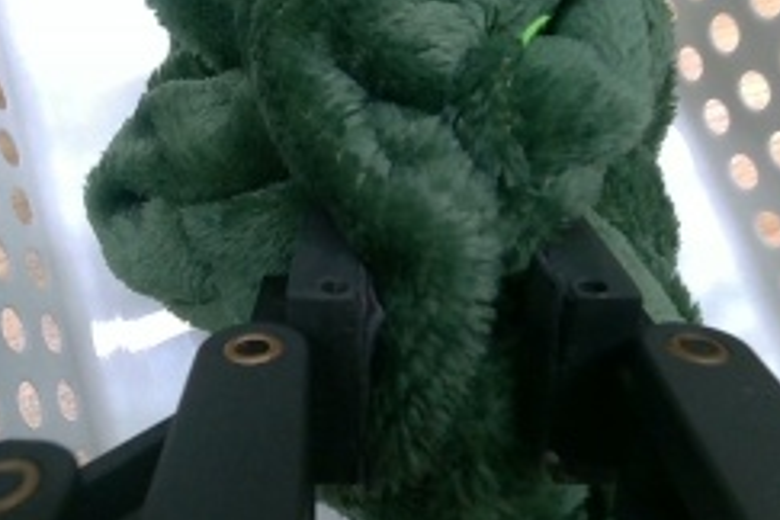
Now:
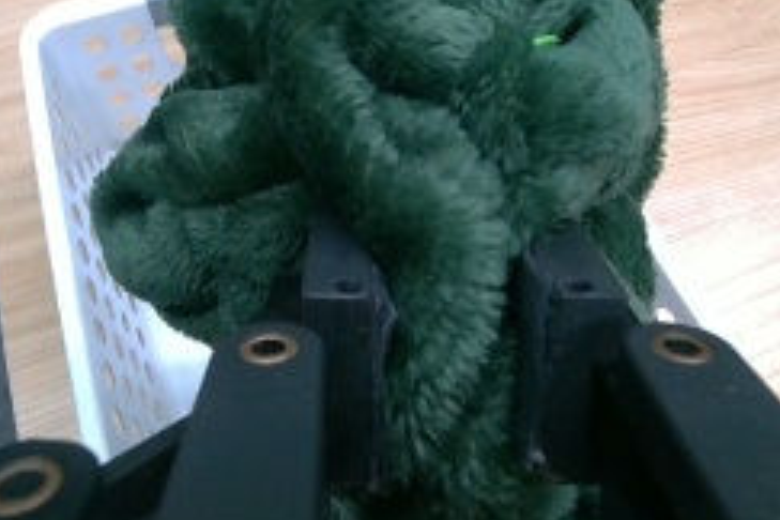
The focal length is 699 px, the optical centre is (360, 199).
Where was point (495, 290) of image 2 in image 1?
moved
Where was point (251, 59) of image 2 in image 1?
moved
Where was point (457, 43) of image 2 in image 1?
moved
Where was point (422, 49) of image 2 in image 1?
moved
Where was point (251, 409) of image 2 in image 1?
on the gripper
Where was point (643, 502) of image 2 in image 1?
on the gripper
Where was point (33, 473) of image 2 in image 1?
on the gripper
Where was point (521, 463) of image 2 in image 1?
on the gripper
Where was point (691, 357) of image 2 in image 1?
on the gripper
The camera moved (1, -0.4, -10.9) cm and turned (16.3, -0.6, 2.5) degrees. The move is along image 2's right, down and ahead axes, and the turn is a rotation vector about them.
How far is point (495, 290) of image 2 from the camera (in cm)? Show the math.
In image 1: it moved, so can't triangulate
Estimated depth ~ 8.3 cm
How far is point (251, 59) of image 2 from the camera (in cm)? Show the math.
In image 1: it moved, so can't triangulate
Estimated depth ~ 11.2 cm
